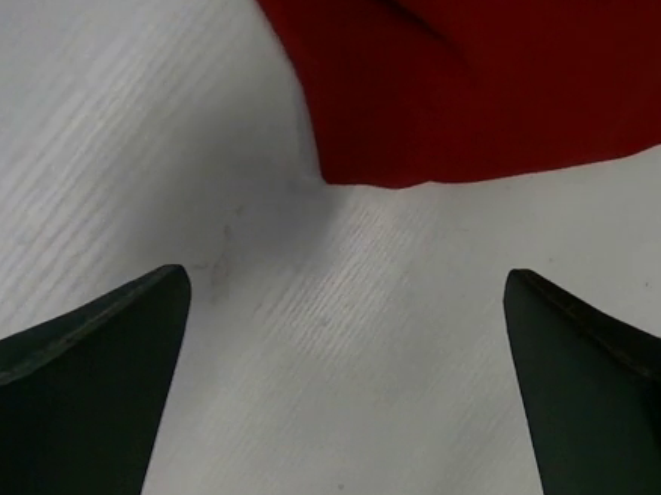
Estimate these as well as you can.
The distance from the camera to point (x=578, y=402) is 9.9 centimetres.
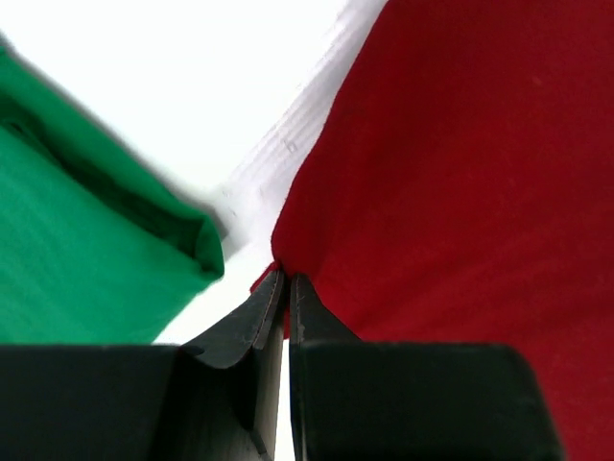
The distance from the camera to point (x=221, y=148) is 19.0 centimetres.
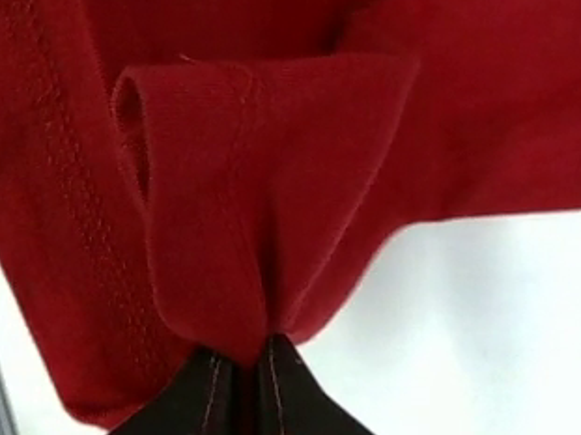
The distance from the camera to point (x=518, y=6) is 24.4 centimetres.
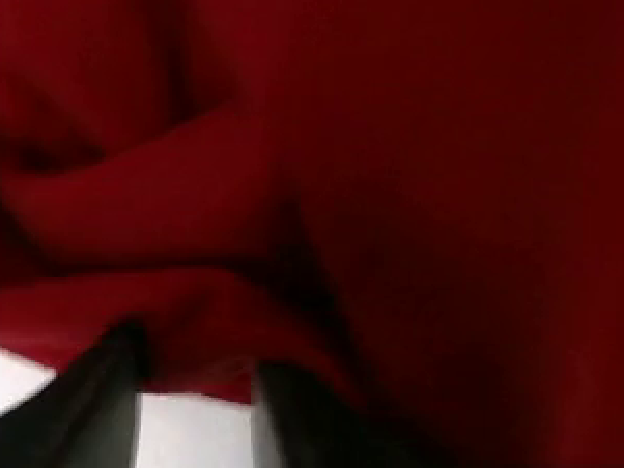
The distance from the camera to point (x=396, y=413) is 14.5 centimetres.
